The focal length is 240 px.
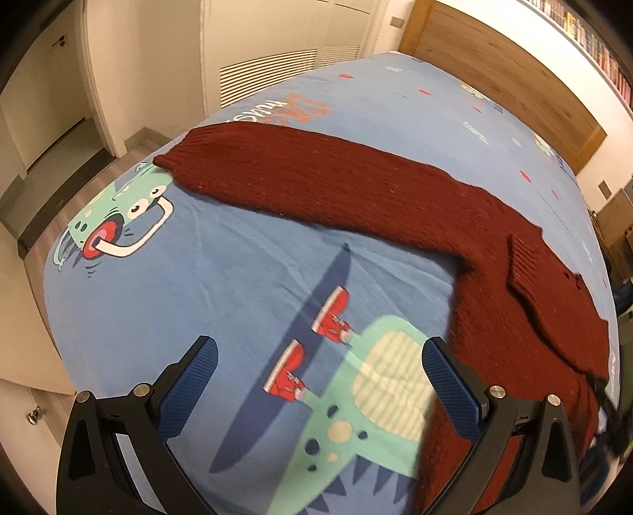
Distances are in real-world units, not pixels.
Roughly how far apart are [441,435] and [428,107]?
28.83 inches

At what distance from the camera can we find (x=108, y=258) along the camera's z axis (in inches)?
8.21

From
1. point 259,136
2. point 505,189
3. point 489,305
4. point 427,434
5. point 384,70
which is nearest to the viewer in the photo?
point 427,434

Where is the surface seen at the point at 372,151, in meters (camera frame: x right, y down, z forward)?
(0.080, -0.171, 0.337)

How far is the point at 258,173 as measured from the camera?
28.8 centimetres

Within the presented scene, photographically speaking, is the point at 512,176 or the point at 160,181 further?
the point at 512,176

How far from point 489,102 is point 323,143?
139.7cm

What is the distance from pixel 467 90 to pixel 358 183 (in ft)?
4.225

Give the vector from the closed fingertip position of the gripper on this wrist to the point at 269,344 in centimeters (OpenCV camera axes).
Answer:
(-4.3, 3.5, 7.4)

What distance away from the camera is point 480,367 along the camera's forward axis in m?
0.198

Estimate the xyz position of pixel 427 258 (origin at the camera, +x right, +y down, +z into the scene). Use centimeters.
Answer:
(12.3, -0.7, 26.0)

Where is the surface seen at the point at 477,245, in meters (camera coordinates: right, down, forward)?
(0.205, -0.025, 0.269)

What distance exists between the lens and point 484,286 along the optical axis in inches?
9.47

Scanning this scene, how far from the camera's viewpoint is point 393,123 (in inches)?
16.80

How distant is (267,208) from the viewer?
267 millimetres

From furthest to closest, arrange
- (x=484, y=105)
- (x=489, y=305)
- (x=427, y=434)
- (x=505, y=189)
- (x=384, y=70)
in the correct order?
1. (x=484, y=105)
2. (x=384, y=70)
3. (x=505, y=189)
4. (x=489, y=305)
5. (x=427, y=434)

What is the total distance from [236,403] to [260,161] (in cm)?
28.2

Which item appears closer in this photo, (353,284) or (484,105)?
(353,284)

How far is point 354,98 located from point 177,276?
0.513 m

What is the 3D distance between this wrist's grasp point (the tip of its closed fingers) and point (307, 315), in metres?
0.093

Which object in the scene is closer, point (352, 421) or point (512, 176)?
point (352, 421)

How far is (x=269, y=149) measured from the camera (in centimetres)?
31.2

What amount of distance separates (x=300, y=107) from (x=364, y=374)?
18.03 inches

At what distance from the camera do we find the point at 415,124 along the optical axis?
44.8cm

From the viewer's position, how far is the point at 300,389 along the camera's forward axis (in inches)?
7.49

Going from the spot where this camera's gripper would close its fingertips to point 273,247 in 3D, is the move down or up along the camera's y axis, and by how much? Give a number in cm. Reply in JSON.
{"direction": "up", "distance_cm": 5.3}

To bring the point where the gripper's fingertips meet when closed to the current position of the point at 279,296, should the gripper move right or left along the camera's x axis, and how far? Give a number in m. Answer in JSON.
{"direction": "left", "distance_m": 0.036}
